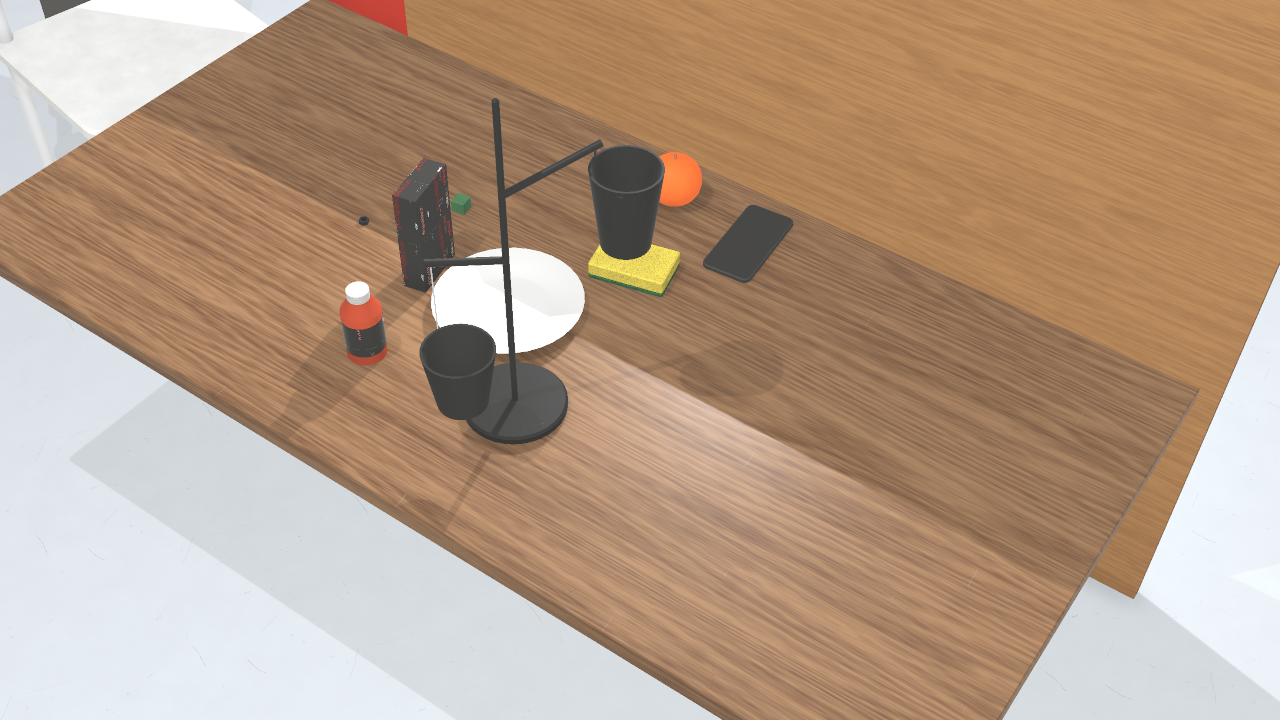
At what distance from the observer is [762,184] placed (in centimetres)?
254.1

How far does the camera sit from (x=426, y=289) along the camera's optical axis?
81.57 inches

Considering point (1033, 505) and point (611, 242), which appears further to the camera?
point (1033, 505)

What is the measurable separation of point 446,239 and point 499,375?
24.9cm

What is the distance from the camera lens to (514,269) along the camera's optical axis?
6.883 ft

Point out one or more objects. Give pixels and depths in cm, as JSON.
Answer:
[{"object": "phone", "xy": [748, 243], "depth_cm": 214.4}, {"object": "cup", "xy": [456, 360], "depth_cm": 181.7}]

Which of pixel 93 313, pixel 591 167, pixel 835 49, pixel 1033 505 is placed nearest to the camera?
pixel 591 167

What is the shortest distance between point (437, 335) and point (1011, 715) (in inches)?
48.70

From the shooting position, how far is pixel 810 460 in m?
1.874

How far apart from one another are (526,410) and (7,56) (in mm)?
1605

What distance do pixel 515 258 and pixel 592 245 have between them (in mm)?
117

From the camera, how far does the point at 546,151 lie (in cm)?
229.7

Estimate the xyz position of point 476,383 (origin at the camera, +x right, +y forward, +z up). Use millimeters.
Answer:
(-191, 1748, -27)

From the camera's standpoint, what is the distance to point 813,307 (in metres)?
2.066

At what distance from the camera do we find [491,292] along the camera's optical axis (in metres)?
2.071

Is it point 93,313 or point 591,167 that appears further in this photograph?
point 93,313

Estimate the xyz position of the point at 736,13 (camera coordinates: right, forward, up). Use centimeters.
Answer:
(15.1, 234.9, 54.3)

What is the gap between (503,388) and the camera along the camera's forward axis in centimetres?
193.2
